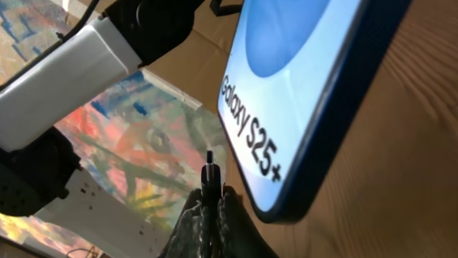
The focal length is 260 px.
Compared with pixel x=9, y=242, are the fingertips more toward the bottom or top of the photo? Top
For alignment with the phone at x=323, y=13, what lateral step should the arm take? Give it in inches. Right 1 in
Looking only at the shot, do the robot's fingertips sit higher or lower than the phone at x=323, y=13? Lower
